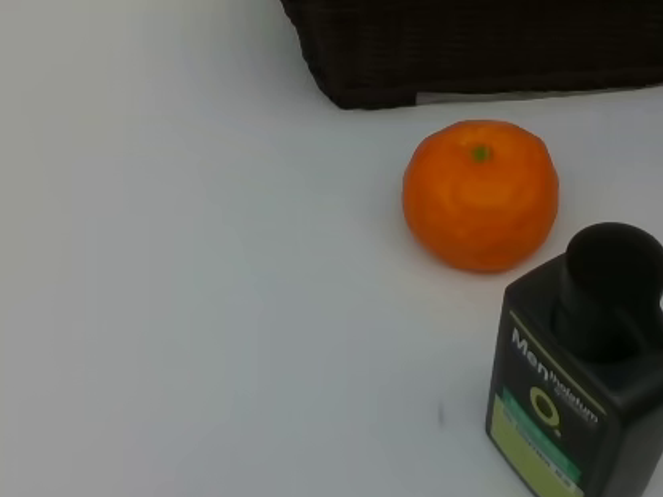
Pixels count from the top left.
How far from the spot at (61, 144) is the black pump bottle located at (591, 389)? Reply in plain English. The 3D distance between the black pump bottle located at (591, 389) and the spot at (61, 144) comes to 0.330 m.
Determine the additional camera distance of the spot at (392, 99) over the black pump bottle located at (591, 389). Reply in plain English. Behind the black pump bottle located at (591, 389), at a greater camera distance, sits the spot at (392, 99), by 0.227 m.
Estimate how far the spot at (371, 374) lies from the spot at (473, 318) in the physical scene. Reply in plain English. Straight-line distance, the spot at (473, 318) to the spot at (371, 374): 0.057 m.
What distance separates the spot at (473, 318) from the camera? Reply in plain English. Relative to the camera, the spot at (473, 318) sits at a depth of 0.447 m.
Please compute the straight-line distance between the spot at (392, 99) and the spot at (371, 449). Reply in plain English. The Euclidean distance from the spot at (392, 99) to the spot at (371, 449) measures 0.213 m.
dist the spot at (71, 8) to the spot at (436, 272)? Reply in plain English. The real-world distance between the spot at (71, 8) and the spot at (436, 272) is approximately 0.289 m.
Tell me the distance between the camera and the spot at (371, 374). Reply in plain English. Measured from the camera, the spot at (371, 374) is 0.429 m away.
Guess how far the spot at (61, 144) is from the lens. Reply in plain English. The camera sees the spot at (61, 144) at a depth of 0.528 m.
